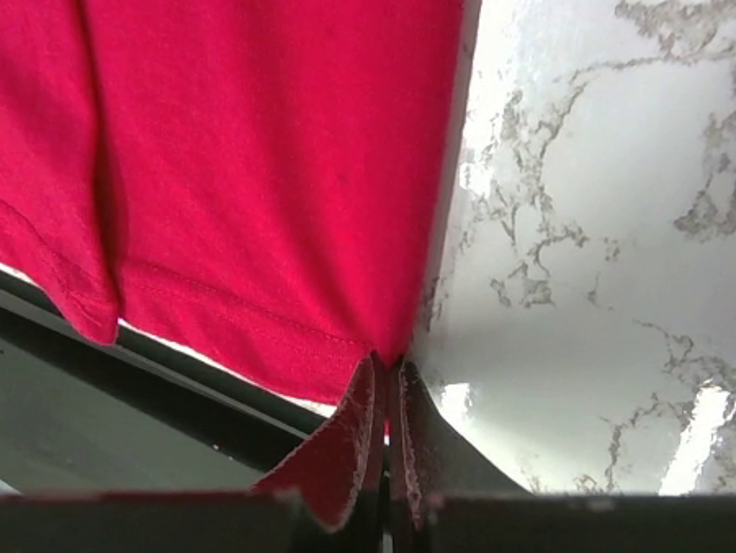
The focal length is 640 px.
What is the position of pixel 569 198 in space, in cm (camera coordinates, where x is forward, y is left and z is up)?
(10.8, -3.5, 1.3)

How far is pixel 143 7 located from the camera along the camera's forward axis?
0.134 metres

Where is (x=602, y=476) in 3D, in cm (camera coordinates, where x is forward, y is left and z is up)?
(13.5, -5.1, -4.3)

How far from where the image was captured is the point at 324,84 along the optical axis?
0.120 m

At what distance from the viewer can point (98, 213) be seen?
0.553 ft

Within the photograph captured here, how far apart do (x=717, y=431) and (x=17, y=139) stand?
0.575 feet

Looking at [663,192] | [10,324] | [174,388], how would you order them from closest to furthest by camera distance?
1. [663,192]
2. [174,388]
3. [10,324]

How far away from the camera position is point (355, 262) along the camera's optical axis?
0.444 feet

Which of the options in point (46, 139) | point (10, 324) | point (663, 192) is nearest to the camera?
point (663, 192)

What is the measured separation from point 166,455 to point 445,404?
13.0 centimetres

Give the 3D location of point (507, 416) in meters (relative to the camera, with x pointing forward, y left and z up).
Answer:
(0.141, -0.031, -0.031)

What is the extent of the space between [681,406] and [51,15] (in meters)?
0.156

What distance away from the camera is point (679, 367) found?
11.3 centimetres

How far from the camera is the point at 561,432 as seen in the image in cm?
13.5

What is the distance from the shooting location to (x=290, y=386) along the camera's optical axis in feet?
0.535

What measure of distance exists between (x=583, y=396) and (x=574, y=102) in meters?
0.060

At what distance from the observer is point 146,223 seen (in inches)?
6.44

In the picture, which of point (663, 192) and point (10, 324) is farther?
point (10, 324)

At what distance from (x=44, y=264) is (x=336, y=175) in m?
0.107

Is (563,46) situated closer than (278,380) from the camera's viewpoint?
Yes

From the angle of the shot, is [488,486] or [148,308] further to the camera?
[148,308]

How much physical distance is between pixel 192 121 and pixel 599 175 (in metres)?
0.087

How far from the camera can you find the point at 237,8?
12.1 centimetres
